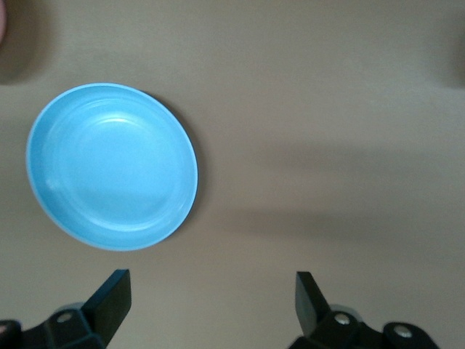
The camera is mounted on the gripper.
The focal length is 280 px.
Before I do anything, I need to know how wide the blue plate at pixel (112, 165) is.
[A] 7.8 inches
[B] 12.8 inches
A
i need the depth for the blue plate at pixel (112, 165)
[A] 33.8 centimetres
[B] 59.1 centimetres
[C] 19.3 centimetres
A
